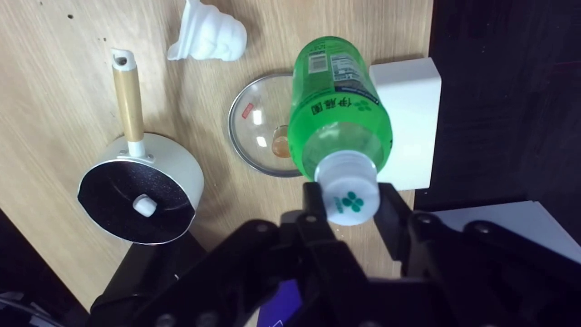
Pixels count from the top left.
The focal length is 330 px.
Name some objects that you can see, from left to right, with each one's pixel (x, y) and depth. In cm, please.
small white object: [143, 204]; 56.1 cm
small white object: [206, 32]; 37.0 cm
glass pot lid: [258, 116]; 48.8 cm
small white object: [347, 179]; 15.8 cm
small white object: [409, 91]; 40.7 cm

